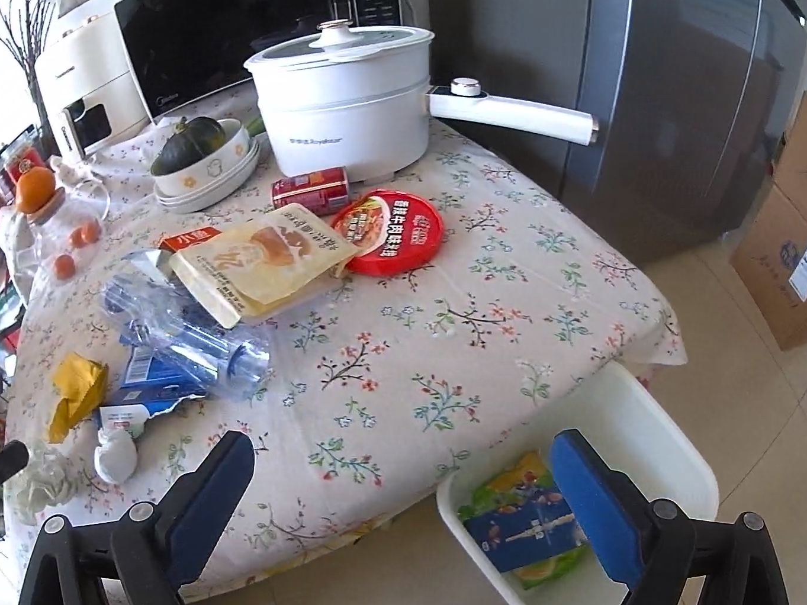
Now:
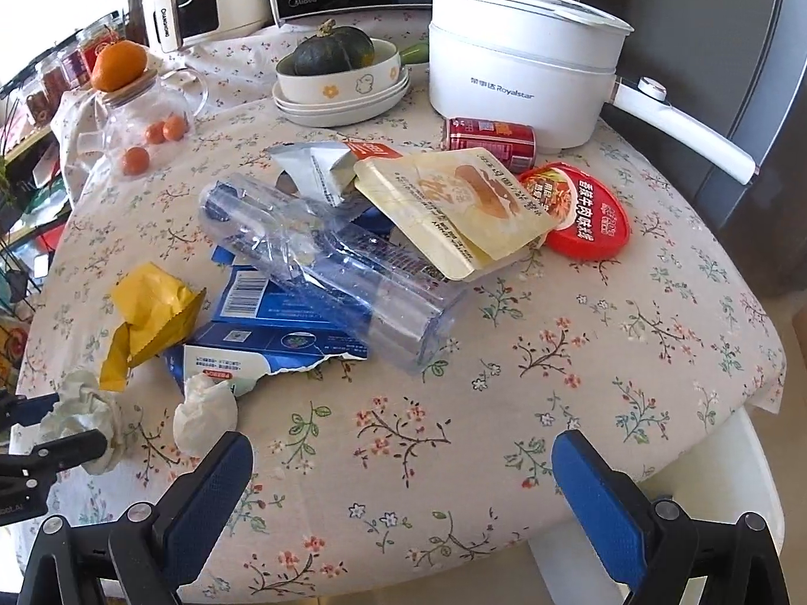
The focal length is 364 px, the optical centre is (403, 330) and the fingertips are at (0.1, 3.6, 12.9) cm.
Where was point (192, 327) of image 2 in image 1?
[104, 393]
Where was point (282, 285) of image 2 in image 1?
[155, 353]
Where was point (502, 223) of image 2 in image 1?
[288, 269]
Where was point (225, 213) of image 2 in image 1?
[117, 307]
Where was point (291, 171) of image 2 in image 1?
[143, 270]
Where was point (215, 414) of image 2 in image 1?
[120, 452]
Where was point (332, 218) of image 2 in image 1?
[174, 298]
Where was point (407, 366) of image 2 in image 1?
[236, 397]
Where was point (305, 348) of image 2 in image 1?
[170, 396]
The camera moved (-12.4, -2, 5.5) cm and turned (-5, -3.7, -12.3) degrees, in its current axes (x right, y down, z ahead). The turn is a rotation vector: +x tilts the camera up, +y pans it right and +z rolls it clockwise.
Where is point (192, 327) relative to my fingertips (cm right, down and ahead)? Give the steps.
Same point in image 1: (104, 393)
Lens distortion: too large to triangulate
Depth by eye: about 21.8 cm
Right of the camera: about -14.4 cm
Down from the camera: about -0.3 cm
Offset = (right, down, depth) - fingertips = (-14.4, -0.3, 21.8) - (0.1, 3.6, 12.9) = (-14.5, -3.9, 8.9) cm
Between the fingers? no
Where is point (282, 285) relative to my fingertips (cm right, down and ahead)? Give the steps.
Same point in image 1: (155, 353)
Lens distortion: too large to triangulate
Depth by eye: about 23.8 cm
Right of the camera: about -8.3 cm
Down from the camera: about -3.1 cm
Offset = (right, down, depth) - fingertips = (-8.3, -3.1, 23.8) - (0.1, 3.6, 12.9) = (-8.4, -6.7, 10.9) cm
Between the fingers? no
